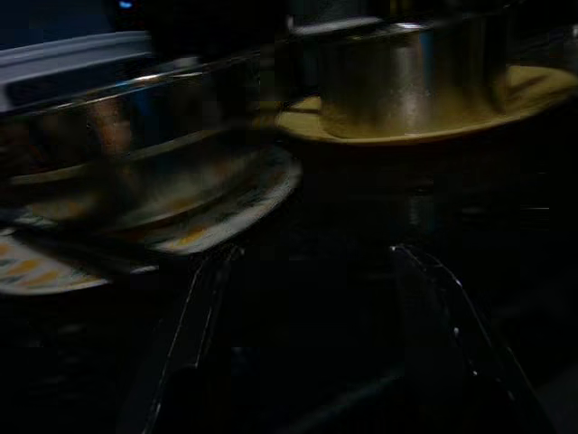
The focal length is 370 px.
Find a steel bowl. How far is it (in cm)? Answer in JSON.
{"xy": [400, 79], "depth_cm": 23.8}
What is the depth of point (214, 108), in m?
0.18
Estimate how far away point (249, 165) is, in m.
0.22
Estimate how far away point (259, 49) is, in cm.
19.4
